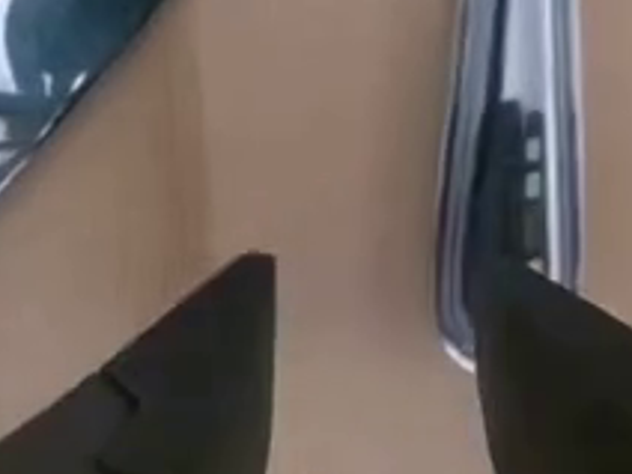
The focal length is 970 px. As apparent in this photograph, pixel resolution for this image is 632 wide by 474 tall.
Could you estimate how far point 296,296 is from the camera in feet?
0.45

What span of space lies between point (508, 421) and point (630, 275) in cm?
4.7

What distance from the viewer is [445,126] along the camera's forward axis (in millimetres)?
130

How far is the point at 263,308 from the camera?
0.09 metres

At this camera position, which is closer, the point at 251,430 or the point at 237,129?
the point at 251,430

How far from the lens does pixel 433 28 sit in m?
0.13

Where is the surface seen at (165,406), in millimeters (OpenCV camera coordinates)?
(-11, 12, 70)

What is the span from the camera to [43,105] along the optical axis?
0.13 m

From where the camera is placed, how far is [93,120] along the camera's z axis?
12.9 centimetres

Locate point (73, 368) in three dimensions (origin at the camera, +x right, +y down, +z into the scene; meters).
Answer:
(-0.034, 0.018, 0.138)

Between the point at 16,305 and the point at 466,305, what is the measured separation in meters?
0.06

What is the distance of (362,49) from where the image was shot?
0.13m

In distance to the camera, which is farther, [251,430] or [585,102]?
[585,102]

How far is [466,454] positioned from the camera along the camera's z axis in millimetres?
142

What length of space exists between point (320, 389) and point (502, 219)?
3.5 cm

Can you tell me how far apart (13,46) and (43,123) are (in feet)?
0.04

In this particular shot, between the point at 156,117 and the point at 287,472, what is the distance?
0.05 metres

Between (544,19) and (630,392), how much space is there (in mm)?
65

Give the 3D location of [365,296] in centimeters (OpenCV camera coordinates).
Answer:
(0.7, 0.8, 13.6)

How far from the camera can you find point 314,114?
130 millimetres
